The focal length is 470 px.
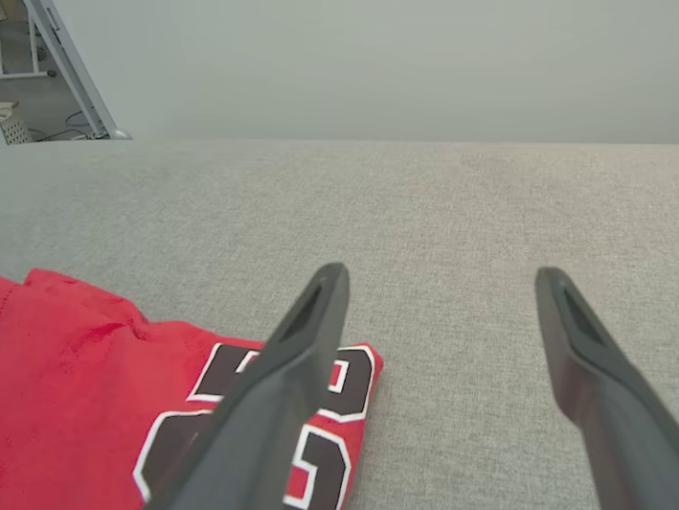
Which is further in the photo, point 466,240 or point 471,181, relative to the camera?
point 471,181

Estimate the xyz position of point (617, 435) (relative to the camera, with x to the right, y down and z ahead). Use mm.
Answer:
(41, 27, 64)

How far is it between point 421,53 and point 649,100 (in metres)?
0.296

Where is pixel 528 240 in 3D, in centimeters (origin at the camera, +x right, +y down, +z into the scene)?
(12.6, -0.9, 30.1)

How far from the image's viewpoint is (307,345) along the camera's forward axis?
8.8cm

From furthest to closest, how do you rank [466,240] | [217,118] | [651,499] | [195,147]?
[217,118], [195,147], [466,240], [651,499]

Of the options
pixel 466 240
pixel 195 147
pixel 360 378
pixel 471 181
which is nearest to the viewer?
pixel 360 378

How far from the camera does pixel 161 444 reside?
19.9 centimetres

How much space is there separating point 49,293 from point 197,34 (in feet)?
1.842

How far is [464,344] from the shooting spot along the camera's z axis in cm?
24.8

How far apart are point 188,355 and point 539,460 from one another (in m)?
0.173

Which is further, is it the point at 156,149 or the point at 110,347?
the point at 156,149

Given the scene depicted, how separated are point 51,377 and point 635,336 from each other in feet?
0.977

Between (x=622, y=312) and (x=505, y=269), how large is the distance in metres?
0.072

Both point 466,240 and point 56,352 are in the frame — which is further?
point 466,240

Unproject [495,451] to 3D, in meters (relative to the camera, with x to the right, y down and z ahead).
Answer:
(0.070, 0.088, 0.205)

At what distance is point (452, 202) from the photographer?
1.150ft

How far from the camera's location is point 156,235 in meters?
0.384

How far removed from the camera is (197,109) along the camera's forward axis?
32.52 inches

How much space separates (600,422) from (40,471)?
23.3cm

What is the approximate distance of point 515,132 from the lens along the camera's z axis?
61.8cm

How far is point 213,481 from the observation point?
0.066 metres

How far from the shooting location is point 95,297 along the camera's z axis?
0.948ft
